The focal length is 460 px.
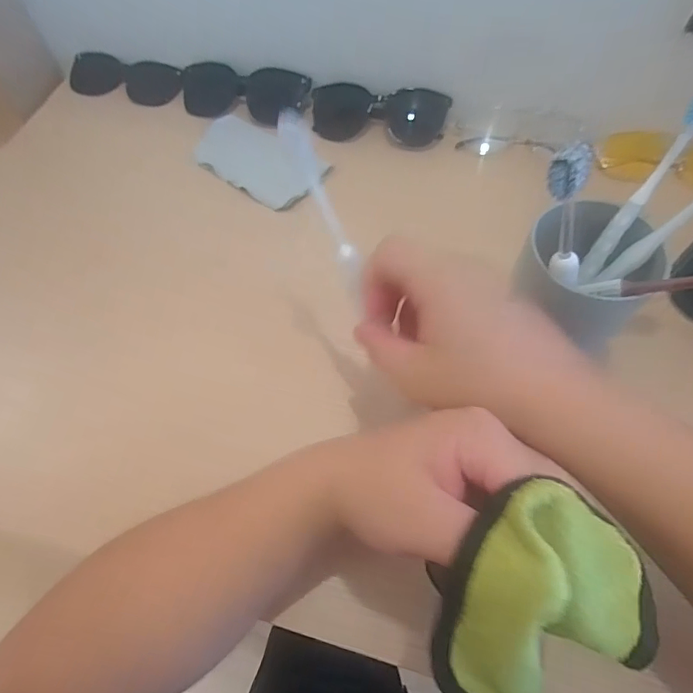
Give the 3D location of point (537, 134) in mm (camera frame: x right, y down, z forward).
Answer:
(188, -210, 468)

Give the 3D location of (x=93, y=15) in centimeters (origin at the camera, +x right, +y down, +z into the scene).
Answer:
(-29.5, -38.6, 54.0)

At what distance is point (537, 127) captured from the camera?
466 mm

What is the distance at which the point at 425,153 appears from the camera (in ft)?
1.58

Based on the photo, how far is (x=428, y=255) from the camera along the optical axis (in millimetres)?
230

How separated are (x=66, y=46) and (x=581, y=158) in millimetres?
603

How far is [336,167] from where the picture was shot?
45.6 cm

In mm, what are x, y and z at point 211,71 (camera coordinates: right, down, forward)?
(-143, -289, 490)

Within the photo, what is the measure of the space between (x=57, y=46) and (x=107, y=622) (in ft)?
2.01

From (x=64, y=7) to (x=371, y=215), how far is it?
0.43m

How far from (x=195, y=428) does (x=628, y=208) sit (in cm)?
93.3

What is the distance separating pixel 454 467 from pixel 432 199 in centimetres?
34.2

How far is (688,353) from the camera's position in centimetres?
36.2

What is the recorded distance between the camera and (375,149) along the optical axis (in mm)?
474

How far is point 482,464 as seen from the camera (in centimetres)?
18.9

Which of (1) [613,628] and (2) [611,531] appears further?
(2) [611,531]

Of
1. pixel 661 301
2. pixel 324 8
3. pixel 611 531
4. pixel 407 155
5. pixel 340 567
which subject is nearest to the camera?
pixel 611 531

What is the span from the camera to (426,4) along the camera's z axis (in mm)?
508

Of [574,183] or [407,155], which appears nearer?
[574,183]

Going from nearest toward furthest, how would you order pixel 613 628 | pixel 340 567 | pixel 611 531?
pixel 613 628
pixel 611 531
pixel 340 567

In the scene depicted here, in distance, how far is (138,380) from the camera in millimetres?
900

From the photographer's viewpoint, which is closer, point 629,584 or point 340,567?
point 629,584

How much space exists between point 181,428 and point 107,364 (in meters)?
0.25
